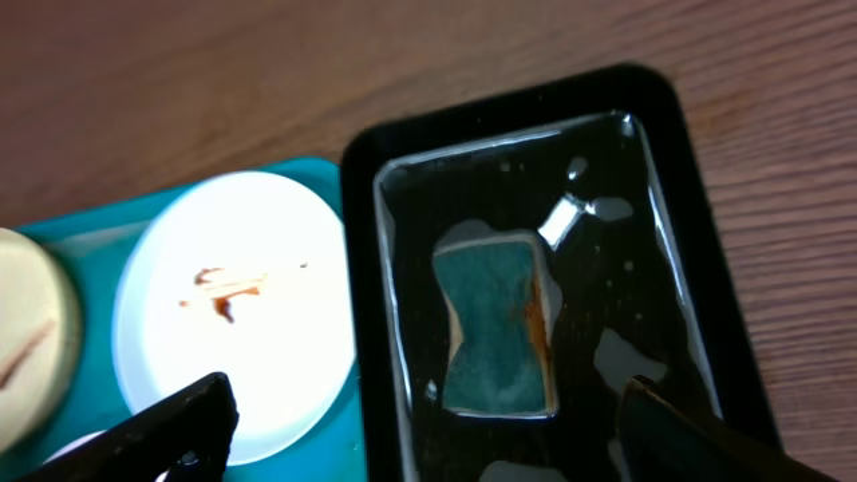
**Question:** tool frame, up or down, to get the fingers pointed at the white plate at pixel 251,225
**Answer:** down

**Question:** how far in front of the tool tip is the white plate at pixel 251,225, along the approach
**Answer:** 20.9 cm

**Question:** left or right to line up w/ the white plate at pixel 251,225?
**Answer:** left

